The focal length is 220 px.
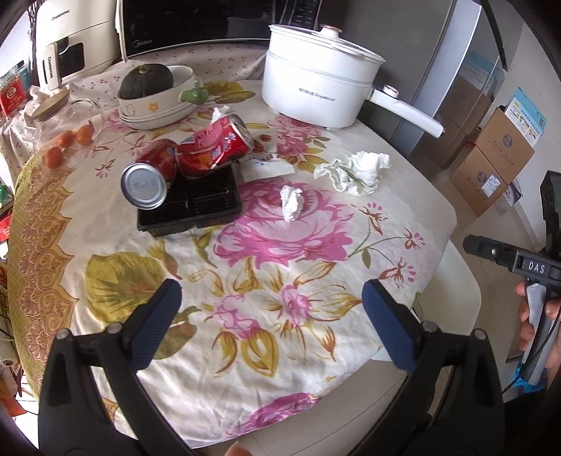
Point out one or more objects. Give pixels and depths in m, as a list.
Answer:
- black tray (206, 207): 0.250 m
- larger crumpled paper (354, 169): 0.268 m
- small white tissue wad (292, 203): 0.235 m
- flowered tablecloth (281, 351): 0.176 m
- dark squash (145, 82): 0.253 m
- white electric pot (315, 90): 0.313 m

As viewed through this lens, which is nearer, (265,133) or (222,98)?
(265,133)

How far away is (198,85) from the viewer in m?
0.33

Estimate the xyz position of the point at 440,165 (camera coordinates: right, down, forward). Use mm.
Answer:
(832, -270, 793)

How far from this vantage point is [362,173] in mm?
262

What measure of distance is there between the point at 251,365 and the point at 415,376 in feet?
0.53

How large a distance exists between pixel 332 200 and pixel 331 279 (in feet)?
0.37

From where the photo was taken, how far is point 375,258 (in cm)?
24.1

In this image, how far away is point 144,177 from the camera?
6.82 inches

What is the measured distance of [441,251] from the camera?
265mm

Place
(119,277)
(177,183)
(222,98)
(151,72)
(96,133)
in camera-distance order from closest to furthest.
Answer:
(119,277) < (177,183) < (151,72) < (96,133) < (222,98)

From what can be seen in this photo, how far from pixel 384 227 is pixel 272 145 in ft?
0.64

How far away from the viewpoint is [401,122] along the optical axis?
0.46m

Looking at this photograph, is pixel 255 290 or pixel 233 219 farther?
pixel 233 219

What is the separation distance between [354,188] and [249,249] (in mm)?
170

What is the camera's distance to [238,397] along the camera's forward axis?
0.468ft

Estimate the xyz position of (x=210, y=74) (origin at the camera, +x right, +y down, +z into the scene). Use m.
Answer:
(-0.152, -0.366, 0.434)

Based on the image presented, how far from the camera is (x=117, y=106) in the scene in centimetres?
34.8
